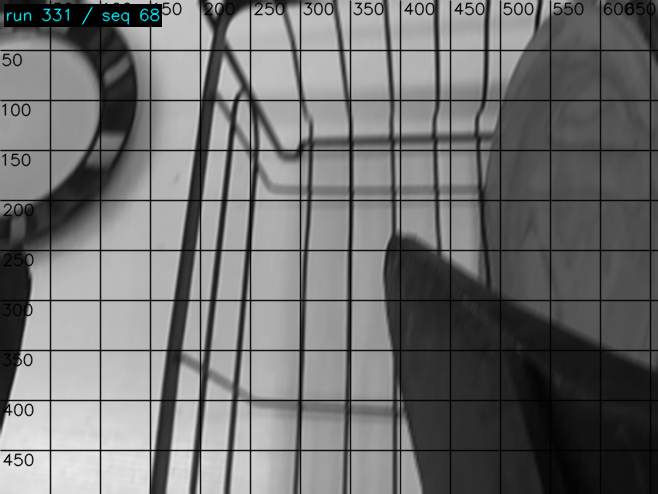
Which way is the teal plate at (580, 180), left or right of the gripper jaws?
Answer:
right
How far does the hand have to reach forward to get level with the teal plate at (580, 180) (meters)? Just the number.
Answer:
0.133
